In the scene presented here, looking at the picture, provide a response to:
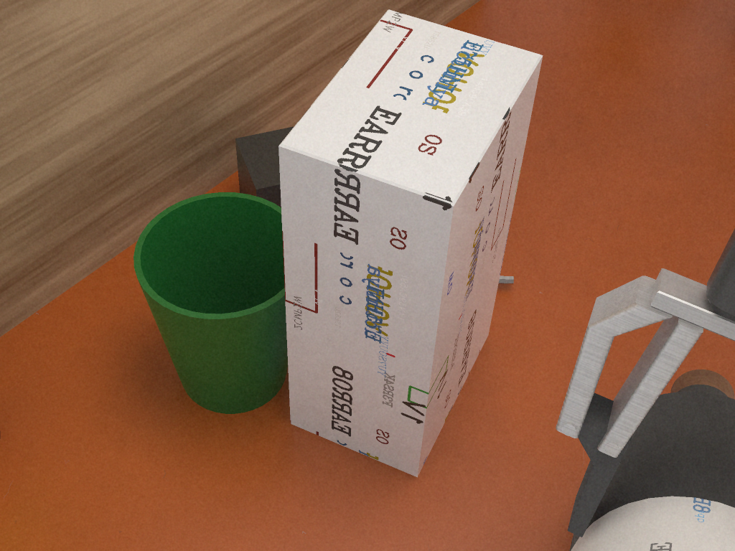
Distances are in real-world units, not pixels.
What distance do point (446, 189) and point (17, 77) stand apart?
0.711 ft

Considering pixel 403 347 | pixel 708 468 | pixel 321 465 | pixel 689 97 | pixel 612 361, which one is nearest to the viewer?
pixel 708 468

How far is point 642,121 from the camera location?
2.204ft

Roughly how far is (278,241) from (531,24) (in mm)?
338

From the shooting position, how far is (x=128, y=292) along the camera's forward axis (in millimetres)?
562

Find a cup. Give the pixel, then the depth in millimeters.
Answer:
[219, 276], 518 millimeters

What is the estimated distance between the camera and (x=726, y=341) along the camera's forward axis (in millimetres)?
553

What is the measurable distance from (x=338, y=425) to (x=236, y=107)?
0.683 ft

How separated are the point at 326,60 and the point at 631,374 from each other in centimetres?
35.4

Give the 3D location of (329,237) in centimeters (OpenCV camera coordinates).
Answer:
(-1.4, -1.5, 39.5)

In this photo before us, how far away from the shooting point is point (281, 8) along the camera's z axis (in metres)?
0.58

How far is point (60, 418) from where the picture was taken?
1.663 ft

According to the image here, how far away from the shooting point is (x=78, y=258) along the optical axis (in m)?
0.56

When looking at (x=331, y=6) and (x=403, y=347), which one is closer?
(x=403, y=347)

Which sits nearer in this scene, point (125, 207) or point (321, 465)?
point (321, 465)

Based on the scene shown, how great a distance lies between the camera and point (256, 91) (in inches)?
23.70

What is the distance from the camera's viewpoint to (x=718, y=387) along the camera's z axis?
1.586 ft

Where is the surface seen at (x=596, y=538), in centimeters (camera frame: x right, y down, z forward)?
(7.9, 9.0, 35.4)
